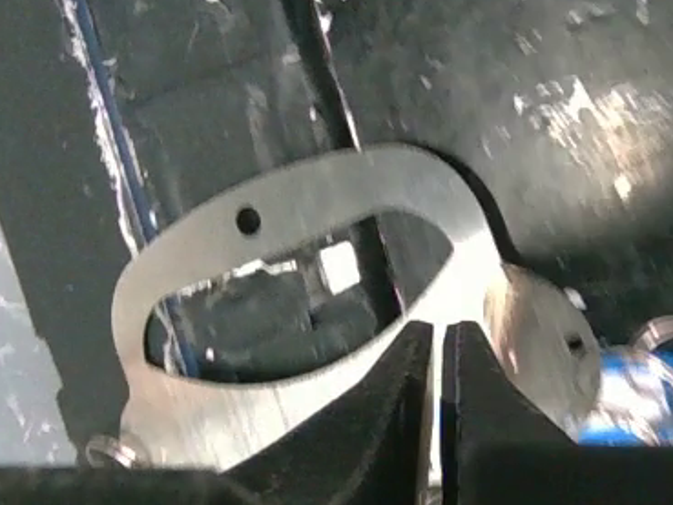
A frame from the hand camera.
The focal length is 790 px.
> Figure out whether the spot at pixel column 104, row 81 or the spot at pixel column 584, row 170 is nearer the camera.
The spot at pixel column 584, row 170
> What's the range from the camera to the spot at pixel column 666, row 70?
Around 0.148 meters
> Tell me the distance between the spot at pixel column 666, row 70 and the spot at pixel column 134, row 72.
Around 0.140 meters
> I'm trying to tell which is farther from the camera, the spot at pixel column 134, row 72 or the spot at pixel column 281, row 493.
The spot at pixel column 134, row 72
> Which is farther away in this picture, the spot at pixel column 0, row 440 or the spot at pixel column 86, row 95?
The spot at pixel column 0, row 440
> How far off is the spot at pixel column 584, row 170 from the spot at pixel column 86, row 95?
Around 0.140 meters
